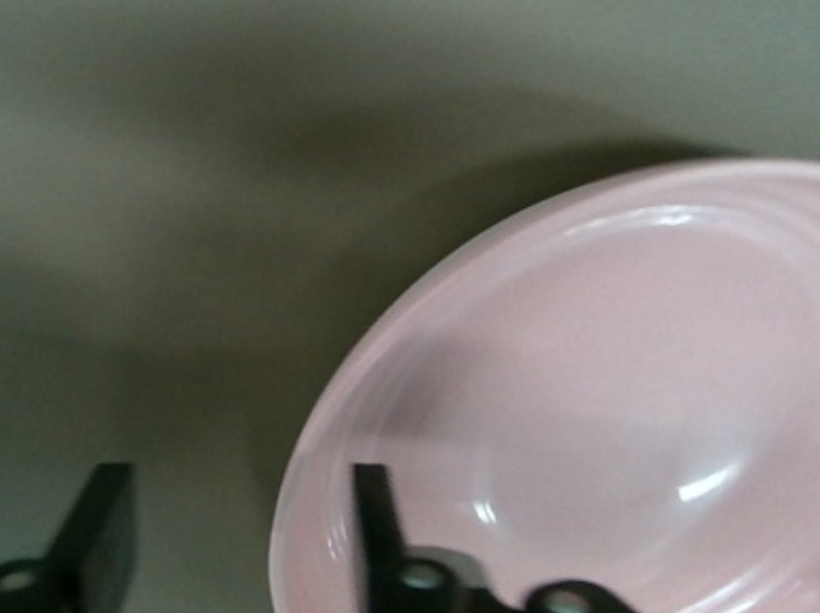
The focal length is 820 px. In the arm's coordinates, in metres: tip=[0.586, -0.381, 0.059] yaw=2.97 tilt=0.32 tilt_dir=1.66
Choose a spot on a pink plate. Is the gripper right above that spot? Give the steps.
Pink plate: pixel (671, 390)
Spot straight below the gripper: (232, 339)
Offset right in the picture ≈ 0.123 m
Offset up in the picture ≈ -0.019 m
Picture right, in the arm's axes = (cos(yaw), sin(yaw)) = (cos(2.97), sin(2.97)) = (-0.985, 0.171)
Picture up, in the arm's axes = (-sin(yaw), cos(yaw)) = (-0.171, -0.985)
Move = offset right × picture right + offset up × picture up = 0.123 × (-0.985, 0.171) + (-0.019) × (-0.171, -0.985) = (-0.118, 0.040) m
Goal = tip + move = (0.586, -0.381) + (-0.118, 0.040) = (0.468, -0.341) m
Length of the move = √((-0.118)² + 0.040²) = 0.125 m
Lined up (within 0.02 m)? 0.125 ≥ 0.02, so no
